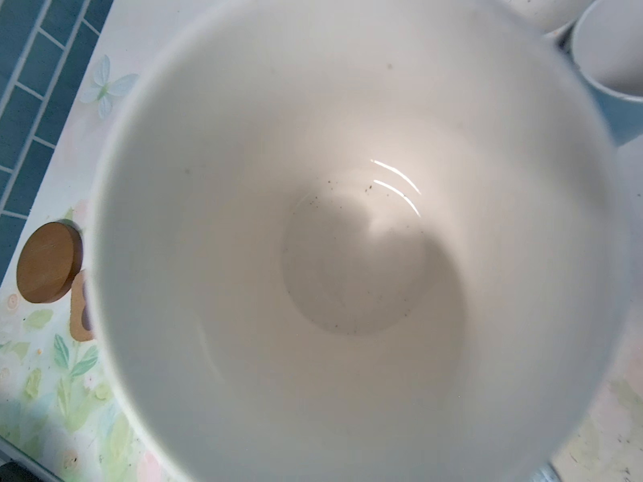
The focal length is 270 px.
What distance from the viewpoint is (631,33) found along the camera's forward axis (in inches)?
6.70

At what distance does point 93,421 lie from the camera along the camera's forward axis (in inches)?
13.68

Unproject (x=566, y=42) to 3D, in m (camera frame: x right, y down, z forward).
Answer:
(0.165, -0.125, 0.175)

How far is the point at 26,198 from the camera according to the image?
0.510 metres

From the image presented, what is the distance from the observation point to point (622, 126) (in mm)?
159

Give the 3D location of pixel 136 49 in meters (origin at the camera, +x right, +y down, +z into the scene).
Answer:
(-0.296, -0.288, 0.475)

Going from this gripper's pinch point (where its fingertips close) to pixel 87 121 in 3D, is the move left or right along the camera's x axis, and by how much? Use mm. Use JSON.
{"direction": "left", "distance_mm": 379}

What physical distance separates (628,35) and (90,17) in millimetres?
766

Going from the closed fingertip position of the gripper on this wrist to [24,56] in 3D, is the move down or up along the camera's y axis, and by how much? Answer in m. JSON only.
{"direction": "up", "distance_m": 0.327}

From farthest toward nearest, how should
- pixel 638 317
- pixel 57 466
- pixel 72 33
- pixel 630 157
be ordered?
pixel 72 33 → pixel 57 466 → pixel 630 157 → pixel 638 317

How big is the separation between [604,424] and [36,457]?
0.627 meters

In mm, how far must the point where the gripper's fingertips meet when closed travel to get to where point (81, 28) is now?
744

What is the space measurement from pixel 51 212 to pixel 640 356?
2.407 ft

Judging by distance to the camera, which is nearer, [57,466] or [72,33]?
[57,466]

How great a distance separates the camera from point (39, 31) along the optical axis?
1.614 feet

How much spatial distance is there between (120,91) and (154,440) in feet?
1.812

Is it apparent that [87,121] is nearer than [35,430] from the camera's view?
No

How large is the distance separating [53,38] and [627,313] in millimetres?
856

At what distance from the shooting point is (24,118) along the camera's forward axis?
0.492 metres

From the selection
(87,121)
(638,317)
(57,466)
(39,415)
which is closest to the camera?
(638,317)

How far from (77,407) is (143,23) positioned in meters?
0.545

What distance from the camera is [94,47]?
1.666 feet

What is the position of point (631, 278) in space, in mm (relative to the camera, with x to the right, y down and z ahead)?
(268, 29, 213)

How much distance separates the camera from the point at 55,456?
13.94 inches

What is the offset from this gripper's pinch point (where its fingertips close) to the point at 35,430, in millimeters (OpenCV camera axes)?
(-377, 177, 280)

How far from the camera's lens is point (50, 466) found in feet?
1.157
